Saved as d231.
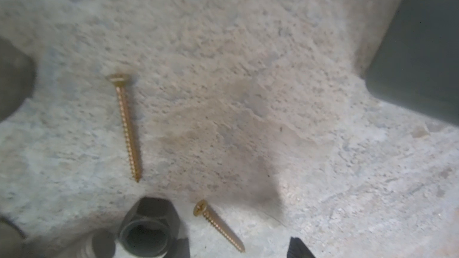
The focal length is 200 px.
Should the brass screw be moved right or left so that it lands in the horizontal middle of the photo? Right
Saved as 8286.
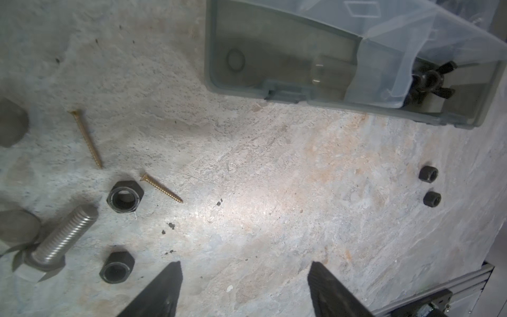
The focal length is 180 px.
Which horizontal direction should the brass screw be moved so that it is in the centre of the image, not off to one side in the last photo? Right
